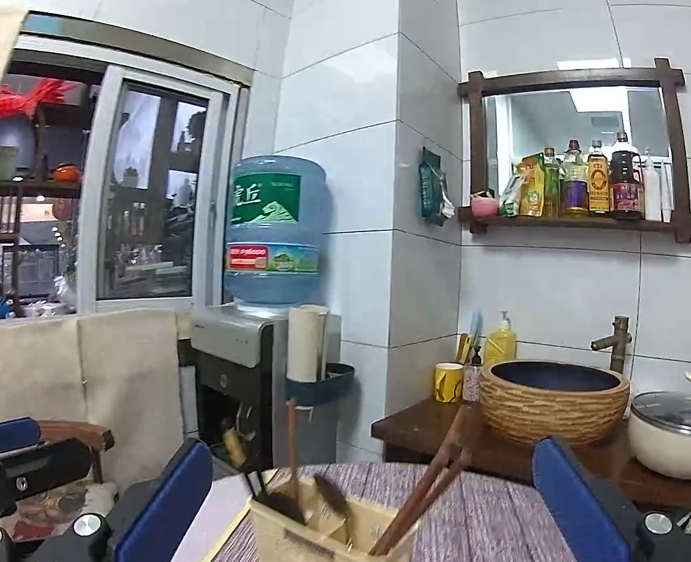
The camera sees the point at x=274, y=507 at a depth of 315 millimeters.
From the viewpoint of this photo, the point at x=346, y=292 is 1082 millimeters away.
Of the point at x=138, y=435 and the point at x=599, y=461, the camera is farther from the point at x=138, y=435.
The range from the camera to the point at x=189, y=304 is 1132 millimeters.
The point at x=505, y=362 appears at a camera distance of 1007 millimeters.
